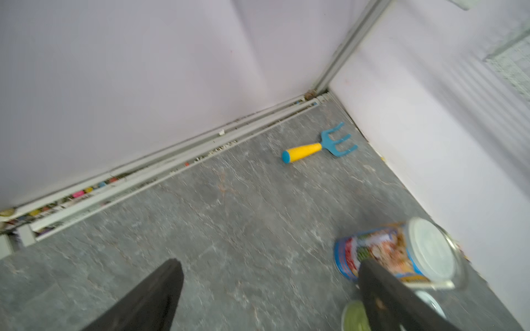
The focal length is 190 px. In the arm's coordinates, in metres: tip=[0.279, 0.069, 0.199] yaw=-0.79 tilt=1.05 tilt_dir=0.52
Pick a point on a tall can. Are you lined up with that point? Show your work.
Tall can: at (401, 252)
Going straight down, the gripper lands at: (207, 274)
Gap right in the image ≈ 0.208 m
Gap up in the image ≈ 0.021 m
Image right, in the arm's axes = (cos(yaw), sin(yaw)) = (cos(-0.79), sin(-0.79)) = (0.704, -0.710)
Image up, in the arm's axes = (-sin(yaw), cos(yaw)) = (0.710, 0.704)
Move = gap right · image right + gap up · image up = 0.208 · (0.704, -0.710) + 0.021 · (0.710, 0.704) = (0.161, -0.133) m
Target = tip + move = (0.279, 0.069) + (0.161, -0.133) = (0.440, -0.064) m
Length of the move = √(0.161² + (-0.133)²) = 0.209 m
Lined up (within 0.02 m)? 0.209 ≥ 0.02, so no
